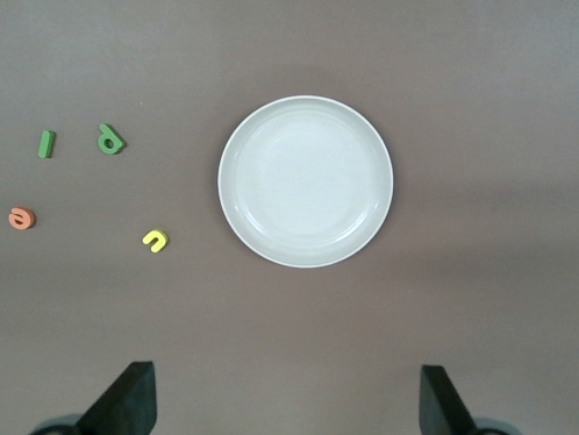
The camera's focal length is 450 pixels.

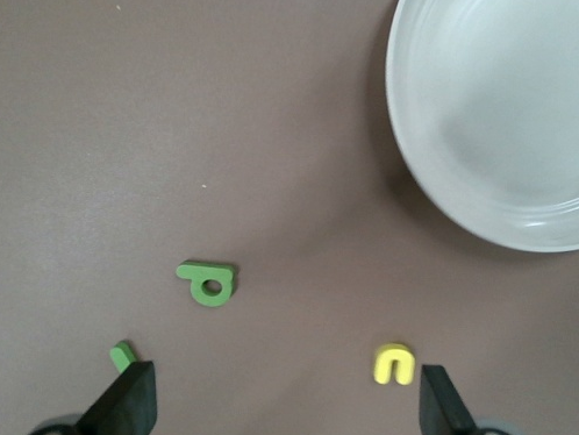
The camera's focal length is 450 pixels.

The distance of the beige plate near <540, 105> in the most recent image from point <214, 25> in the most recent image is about 19.0 cm.
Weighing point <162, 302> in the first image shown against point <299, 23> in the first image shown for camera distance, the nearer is point <299, 23> in the first image shown.
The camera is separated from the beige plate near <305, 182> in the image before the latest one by 53.0 cm.
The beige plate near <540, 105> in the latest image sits 24.9 cm from the camera.
